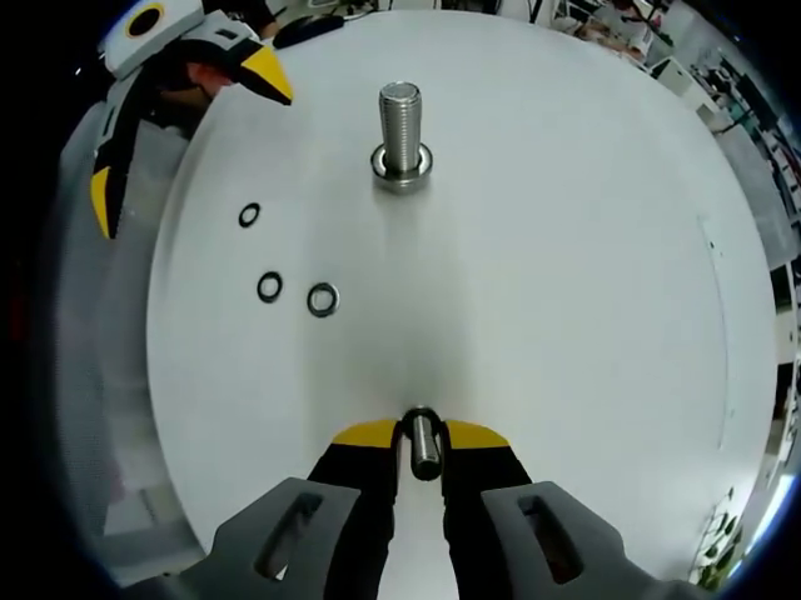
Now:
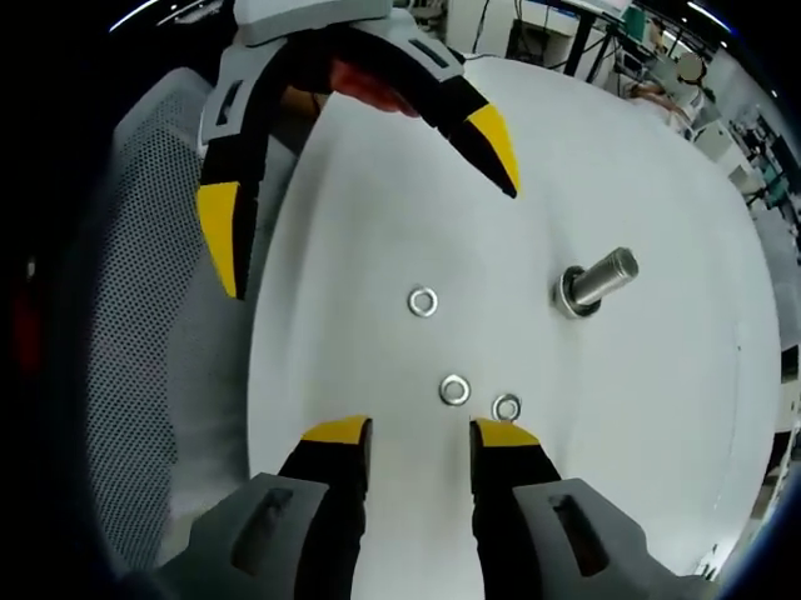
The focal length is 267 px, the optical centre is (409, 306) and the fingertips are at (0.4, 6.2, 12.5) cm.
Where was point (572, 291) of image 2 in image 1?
[388, 165]
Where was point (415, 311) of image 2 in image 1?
[244, 223]
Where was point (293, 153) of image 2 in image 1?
[186, 139]
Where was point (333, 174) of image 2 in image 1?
[212, 143]
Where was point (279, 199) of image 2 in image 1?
[172, 179]
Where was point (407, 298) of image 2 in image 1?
[240, 215]
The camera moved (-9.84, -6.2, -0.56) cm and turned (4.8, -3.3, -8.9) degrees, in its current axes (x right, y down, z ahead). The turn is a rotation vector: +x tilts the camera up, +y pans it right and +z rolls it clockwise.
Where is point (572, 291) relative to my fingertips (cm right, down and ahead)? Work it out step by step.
Same point in image 1: (388, 165)
Lens distortion: too large to triangulate
Estimated depth ≈ 15.1 cm
Right of the camera ≈ 10.7 cm
Down from the camera ≈ -0.9 cm
From the fingertips = (right, down, depth) - fingertips = (10.7, -0.9, 15.1) - (0.4, 6.2, 12.5) = (10.3, -7.1, 2.6) cm
Between the fingers? no
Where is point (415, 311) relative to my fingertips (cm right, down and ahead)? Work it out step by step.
Same point in image 1: (244, 223)
Lens distortion: too large to triangulate
Estimated depth ≈ 16.9 cm
Right of the camera = (x - centre x) * depth / focal length = (415 - 409) * 16.9 / 267 = 0.4 cm
Down from the camera = (y - centre y) * depth / focal length = (311 - 306) * 16.9 / 267 = 0.3 cm
From the fingertips = (right, down, depth) - fingertips = (0.4, 0.3, 16.9) - (0.4, 6.2, 12.5) = (0.0, -5.9, 4.4) cm
Between the fingers? no
